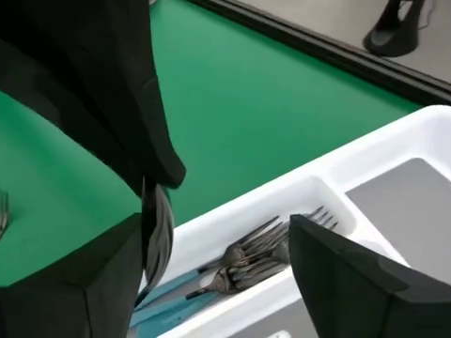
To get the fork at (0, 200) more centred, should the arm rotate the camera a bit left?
Yes
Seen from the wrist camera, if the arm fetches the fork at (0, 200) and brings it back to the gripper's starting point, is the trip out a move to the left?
Yes
